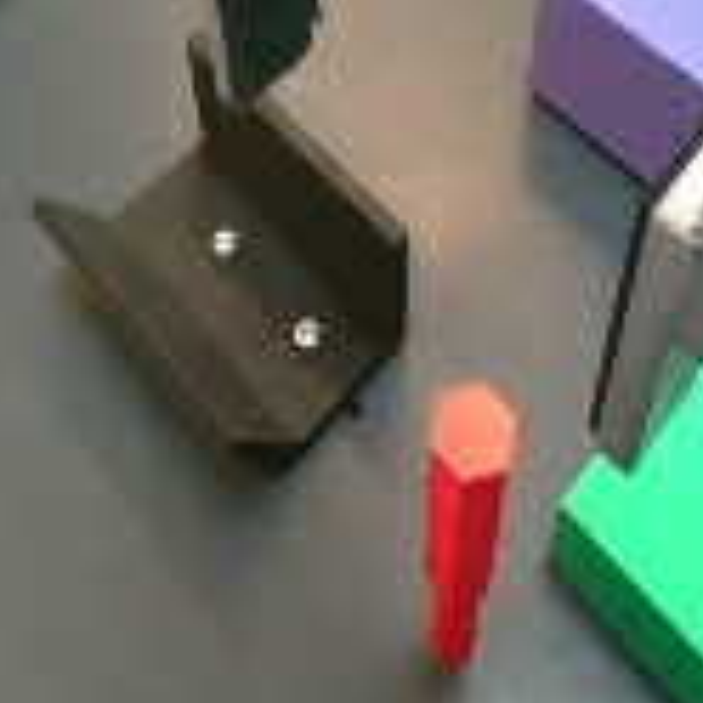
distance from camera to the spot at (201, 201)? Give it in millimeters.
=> Roughly 384 millimeters.
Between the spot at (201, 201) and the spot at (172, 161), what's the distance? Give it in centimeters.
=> About 3.0 centimeters.
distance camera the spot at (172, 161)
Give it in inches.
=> Roughly 15.9 inches from the viewpoint.
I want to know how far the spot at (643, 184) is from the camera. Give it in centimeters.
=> Somewhere near 38.9 centimeters.
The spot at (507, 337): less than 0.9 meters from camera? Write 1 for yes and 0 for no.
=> 1
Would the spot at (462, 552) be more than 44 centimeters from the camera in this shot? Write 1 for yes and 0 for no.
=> 0
